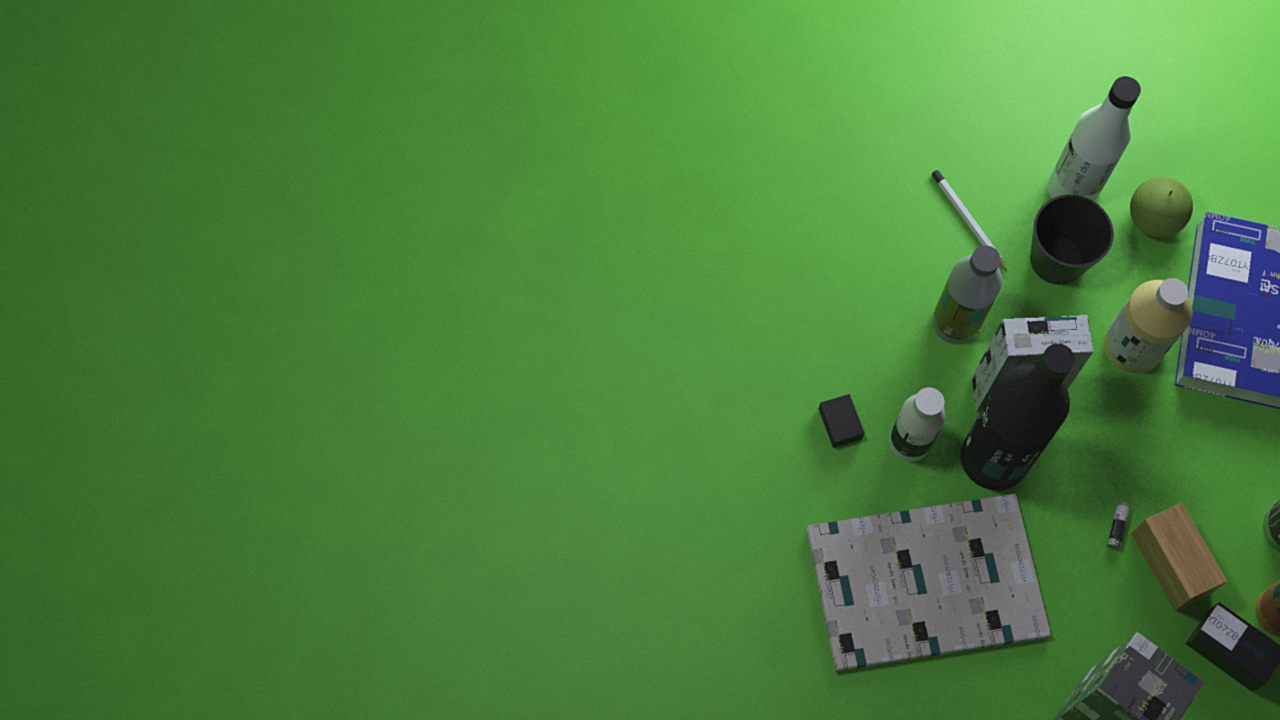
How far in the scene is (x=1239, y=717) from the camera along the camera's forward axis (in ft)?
6.148

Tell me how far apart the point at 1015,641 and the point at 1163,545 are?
185 mm

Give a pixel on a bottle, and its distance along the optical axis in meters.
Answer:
[918,425], 1.876 meters

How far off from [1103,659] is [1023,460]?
216 mm

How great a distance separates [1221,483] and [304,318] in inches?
40.62

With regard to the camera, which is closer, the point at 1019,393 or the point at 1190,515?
the point at 1019,393

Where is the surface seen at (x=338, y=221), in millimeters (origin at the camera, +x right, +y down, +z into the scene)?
(-346, -159, 2062)

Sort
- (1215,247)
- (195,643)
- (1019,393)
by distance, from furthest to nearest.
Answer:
(1215,247), (195,643), (1019,393)

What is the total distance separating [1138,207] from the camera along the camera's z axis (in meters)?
2.035

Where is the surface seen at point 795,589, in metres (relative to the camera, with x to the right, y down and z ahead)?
(0.166, 0.245, 1.915)

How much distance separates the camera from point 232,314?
2.018m

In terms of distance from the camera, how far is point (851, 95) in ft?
7.001

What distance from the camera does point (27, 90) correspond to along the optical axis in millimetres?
2117

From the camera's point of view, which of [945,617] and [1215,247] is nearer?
[945,617]

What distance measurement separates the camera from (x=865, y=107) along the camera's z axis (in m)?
2.128

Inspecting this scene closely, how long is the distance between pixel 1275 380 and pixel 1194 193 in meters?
0.253

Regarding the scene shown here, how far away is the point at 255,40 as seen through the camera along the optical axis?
7.044ft

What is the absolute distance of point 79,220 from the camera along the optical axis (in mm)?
2057
